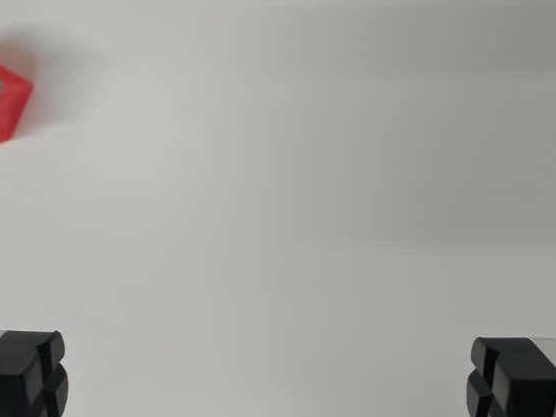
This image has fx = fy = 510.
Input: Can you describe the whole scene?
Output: A smooth, plain light grey surface fills most of the view, with soft shadows across its upper right part. A red, angular object with a small grey patch pokes in at the upper left edge, casting a blurry shadow. The black fingertips of an open gripper appear in the lower left and lower right corners, with nothing held between them.
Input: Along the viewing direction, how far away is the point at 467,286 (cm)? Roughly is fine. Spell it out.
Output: forty-six centimetres
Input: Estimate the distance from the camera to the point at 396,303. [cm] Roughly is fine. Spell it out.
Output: forty-six centimetres
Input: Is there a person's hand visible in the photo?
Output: No, there isn't.
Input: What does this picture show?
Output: It shows a mostly bare, pale grey surface with a red object cut off at the left edge and two black gripper fingers at the bottom corners.
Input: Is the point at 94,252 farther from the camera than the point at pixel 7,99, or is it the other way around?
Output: the point at 94,252
